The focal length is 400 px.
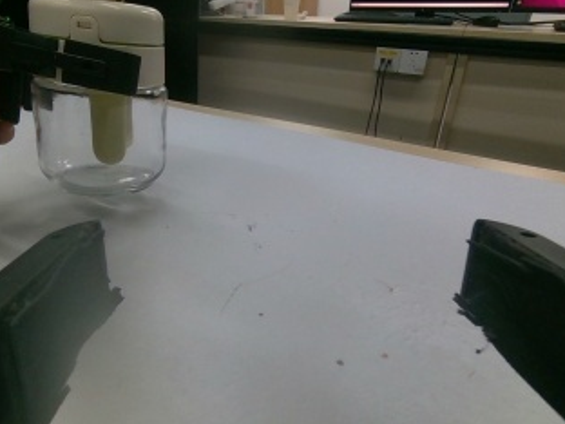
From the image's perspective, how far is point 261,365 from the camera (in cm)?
17.6

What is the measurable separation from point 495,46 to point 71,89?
1.376 meters

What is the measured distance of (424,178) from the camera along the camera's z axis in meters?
0.368

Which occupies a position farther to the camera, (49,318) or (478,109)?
(478,109)

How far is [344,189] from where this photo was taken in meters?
0.341

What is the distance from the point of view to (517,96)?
1.300 meters

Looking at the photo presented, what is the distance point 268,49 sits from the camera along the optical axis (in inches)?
61.08

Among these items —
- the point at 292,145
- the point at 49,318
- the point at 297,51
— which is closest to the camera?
the point at 49,318

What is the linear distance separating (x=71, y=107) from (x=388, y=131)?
1.414m

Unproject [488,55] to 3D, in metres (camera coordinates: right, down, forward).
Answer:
(0.642, -0.493, 1.285)

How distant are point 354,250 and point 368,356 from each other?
86 mm

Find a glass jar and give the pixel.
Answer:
[100,147]

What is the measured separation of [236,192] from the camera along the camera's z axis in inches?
12.85

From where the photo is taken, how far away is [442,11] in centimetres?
143.1

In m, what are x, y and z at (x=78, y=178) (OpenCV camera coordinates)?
(-0.132, -0.022, 0.244)

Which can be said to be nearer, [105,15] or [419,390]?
[419,390]

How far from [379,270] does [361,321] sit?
0.047 m

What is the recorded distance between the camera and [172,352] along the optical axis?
178 mm
